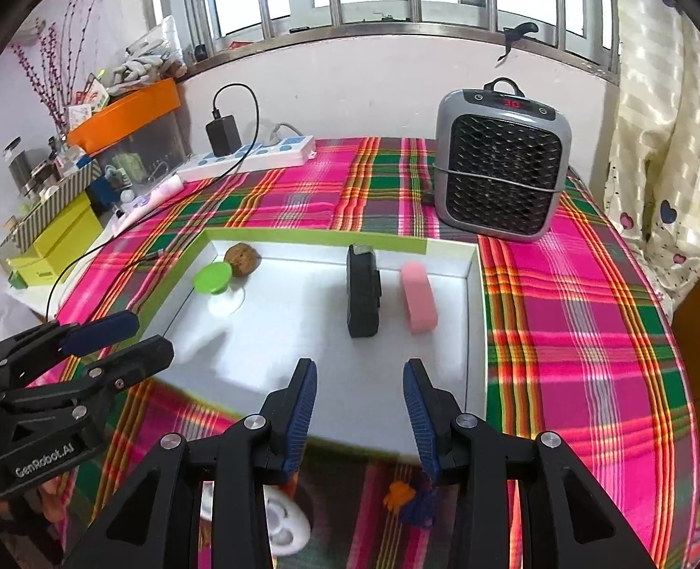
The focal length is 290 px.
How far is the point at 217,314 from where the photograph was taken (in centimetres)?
21.7

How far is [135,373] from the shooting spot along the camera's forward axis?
10.2 centimetres

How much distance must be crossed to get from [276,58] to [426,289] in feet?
1.745

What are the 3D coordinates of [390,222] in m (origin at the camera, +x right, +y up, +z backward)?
(0.039, 0.060, -0.273)

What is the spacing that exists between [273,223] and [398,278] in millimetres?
154

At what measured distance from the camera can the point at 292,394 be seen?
92 mm

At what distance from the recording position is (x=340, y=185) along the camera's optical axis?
0.342m

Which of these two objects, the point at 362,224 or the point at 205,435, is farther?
the point at 362,224

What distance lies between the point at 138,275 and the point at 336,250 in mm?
243

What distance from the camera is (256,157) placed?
39.7 centimetres

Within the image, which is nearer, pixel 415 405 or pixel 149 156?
pixel 415 405

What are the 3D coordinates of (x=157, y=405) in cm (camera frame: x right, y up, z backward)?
(-14.4, -8.7, -16.4)

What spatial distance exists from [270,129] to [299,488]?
0.609 meters

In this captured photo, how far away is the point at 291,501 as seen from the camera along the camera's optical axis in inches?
4.35

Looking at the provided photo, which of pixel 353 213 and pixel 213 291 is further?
pixel 353 213

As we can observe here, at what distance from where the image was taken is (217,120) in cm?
38.3

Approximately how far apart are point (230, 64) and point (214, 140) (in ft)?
0.693

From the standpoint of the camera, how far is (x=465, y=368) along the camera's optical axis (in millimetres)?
165

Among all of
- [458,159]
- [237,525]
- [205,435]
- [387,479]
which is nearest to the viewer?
[237,525]

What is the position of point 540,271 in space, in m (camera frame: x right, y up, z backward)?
(0.166, 0.012, -0.212)

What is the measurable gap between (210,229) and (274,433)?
0.739 feet

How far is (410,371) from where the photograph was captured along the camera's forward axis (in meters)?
0.109

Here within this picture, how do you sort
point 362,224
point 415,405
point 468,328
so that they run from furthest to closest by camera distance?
point 362,224 → point 468,328 → point 415,405
